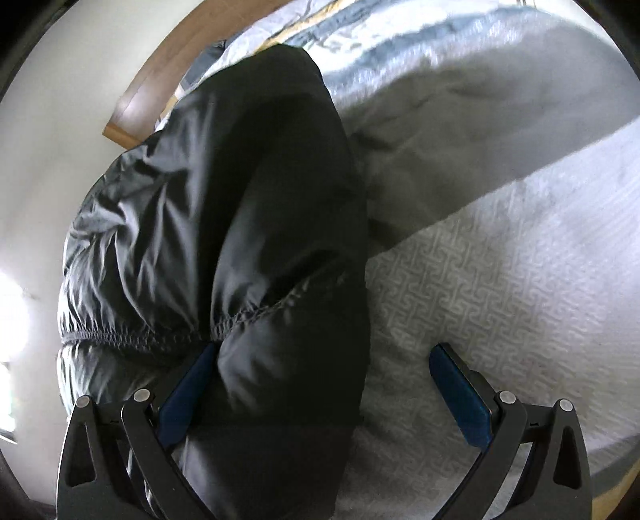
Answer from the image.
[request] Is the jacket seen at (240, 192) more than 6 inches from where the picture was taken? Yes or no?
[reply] no
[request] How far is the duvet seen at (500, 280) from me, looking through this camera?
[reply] 8.8 centimeters
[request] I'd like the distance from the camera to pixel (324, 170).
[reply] 10.4 centimeters
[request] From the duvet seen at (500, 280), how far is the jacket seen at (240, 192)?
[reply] 12.4 centimeters
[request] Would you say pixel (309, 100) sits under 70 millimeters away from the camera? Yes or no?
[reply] no
